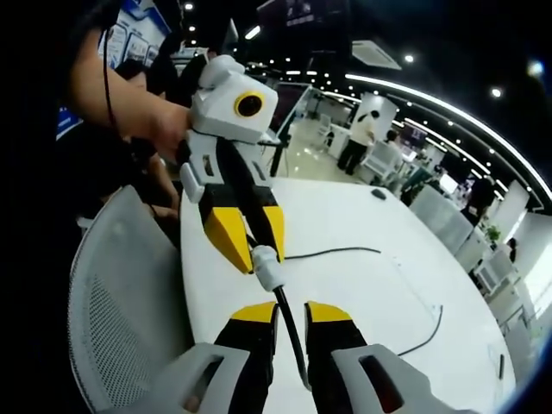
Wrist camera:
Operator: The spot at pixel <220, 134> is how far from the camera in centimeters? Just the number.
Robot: 15.2
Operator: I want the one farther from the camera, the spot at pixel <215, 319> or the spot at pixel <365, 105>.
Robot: spot at pixel <365, 105>
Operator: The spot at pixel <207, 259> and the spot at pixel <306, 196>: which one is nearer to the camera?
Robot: spot at pixel <207, 259>
